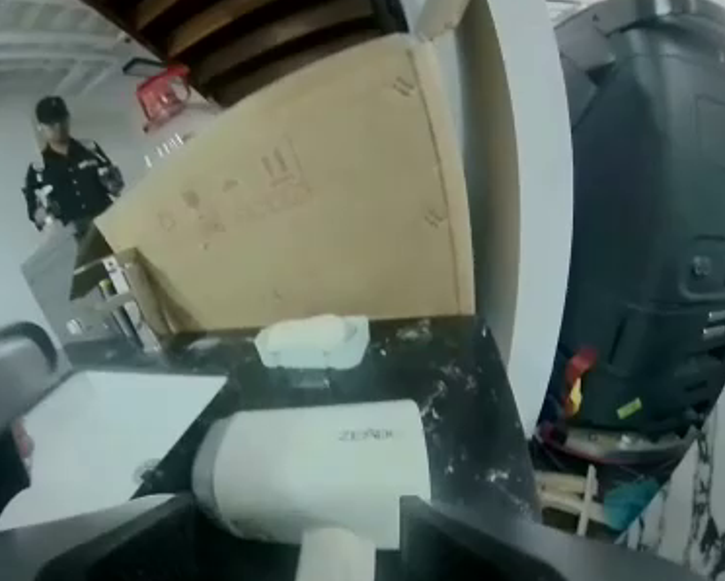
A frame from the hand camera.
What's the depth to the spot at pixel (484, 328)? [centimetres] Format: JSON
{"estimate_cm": 33}
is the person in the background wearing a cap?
yes, a dark one
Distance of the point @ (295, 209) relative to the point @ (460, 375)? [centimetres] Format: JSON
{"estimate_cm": 24}
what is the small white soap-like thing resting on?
the black speckled surface
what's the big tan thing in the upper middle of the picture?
it's a large piece of cardboard, like a box panel, with faint printed markings.
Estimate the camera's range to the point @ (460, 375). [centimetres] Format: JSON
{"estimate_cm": 26}
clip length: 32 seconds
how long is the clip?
32 seconds
